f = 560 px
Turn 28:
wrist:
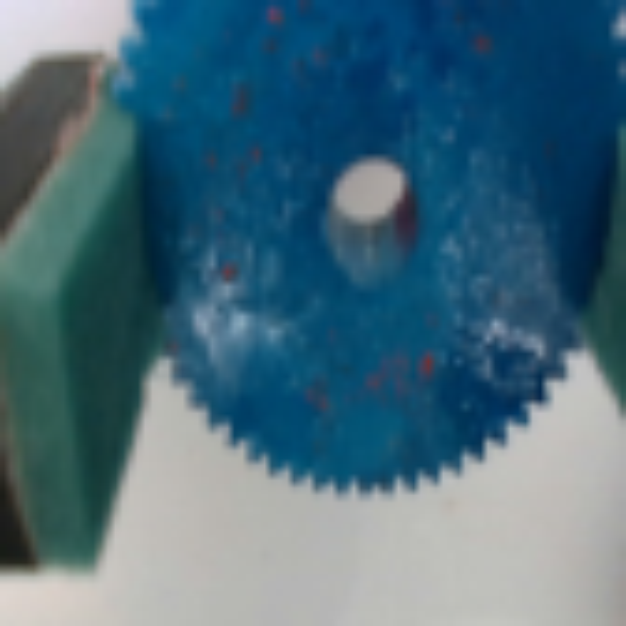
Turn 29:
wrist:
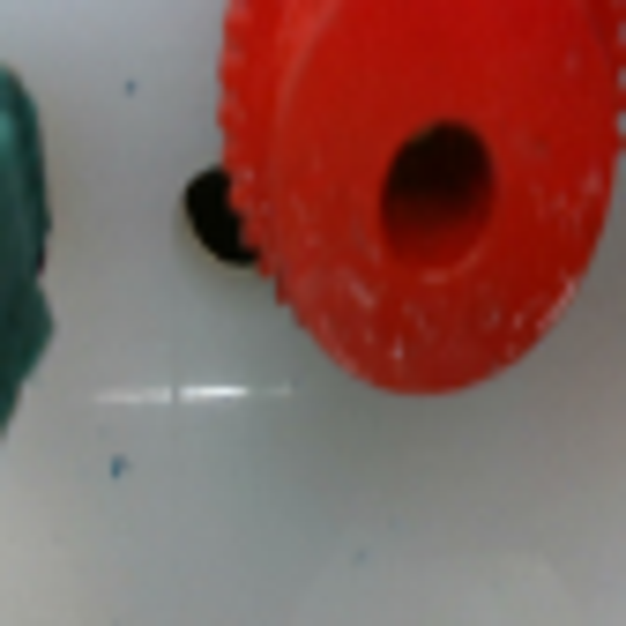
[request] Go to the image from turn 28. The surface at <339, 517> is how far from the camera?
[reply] About 15 inches.
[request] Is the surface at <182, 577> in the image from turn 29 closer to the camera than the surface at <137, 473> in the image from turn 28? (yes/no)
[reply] No.
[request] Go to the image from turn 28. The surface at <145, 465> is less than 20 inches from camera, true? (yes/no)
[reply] Yes.
